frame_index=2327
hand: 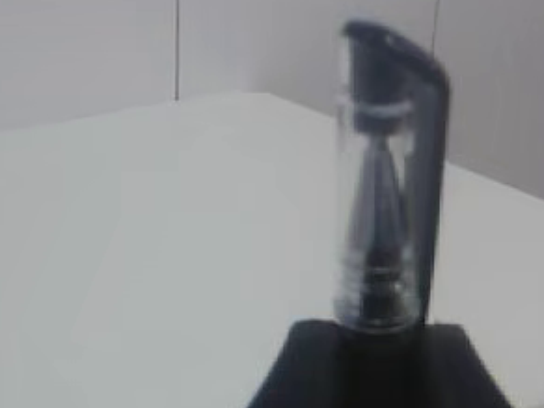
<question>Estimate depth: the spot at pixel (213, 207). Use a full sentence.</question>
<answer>The range from the camera to the spot at pixel (213, 207) is 71.0 cm.</answer>
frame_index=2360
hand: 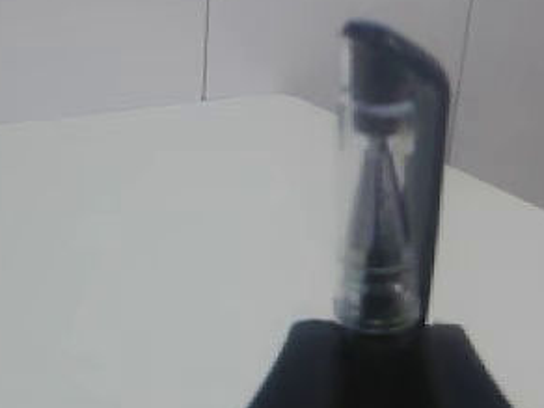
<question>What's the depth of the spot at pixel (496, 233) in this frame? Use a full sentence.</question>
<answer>The camera is separated from the spot at pixel (496, 233) by 71.4 cm.</answer>
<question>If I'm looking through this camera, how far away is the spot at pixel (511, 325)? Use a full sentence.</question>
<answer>Judging by eye, the spot at pixel (511, 325) is 58.3 cm from the camera.</answer>
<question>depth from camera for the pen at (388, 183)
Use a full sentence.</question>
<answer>From the viewpoint of this photo, the pen at (388, 183) is 10.3 cm away.</answer>
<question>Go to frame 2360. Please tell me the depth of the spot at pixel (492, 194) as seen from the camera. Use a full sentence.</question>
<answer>From the lens, the spot at pixel (492, 194) is about 79.5 cm away.</answer>
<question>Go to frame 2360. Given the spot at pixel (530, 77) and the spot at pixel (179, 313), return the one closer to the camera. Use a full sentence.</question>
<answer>From the camera's viewpoint, the closer of the spot at pixel (530, 77) and the spot at pixel (179, 313) is the spot at pixel (179, 313).</answer>
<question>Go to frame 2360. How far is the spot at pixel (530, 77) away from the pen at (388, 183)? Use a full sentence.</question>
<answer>The distance separating the spot at pixel (530, 77) and the pen at (388, 183) is roughly 114.7 cm.</answer>
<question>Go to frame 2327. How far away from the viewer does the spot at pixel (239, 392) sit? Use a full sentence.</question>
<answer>The spot at pixel (239, 392) is at a depth of 49.1 cm.</answer>
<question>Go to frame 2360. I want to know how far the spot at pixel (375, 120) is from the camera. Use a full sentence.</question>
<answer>The estimated depth of the spot at pixel (375, 120) from the camera is 10.1 cm.</answer>
